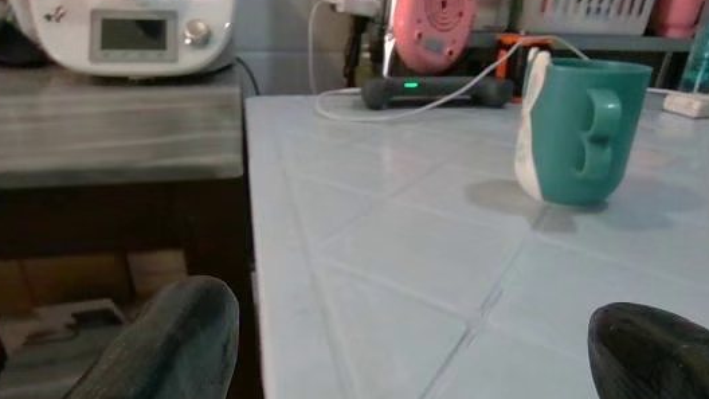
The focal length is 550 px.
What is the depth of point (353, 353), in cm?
23.0
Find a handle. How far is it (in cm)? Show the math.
Position in the image: (606, 100)
Opposite edges: (594, 179), (606, 89)
Span in pixels = sqrt((606 - 594)**2 + (179 - 89)**2) = 91 px
Actual span ~ 5.5 cm
Distance = focal length * actual span / span in pixels = 550 * 5.5 / 91 = 33.2 cm
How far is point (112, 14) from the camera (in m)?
0.749
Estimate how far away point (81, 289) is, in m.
0.958
